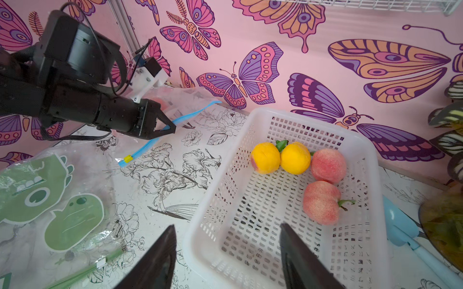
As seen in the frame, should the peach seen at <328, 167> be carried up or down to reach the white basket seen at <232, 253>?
Down
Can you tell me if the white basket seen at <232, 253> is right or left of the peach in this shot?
Left
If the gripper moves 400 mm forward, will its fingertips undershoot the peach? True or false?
False
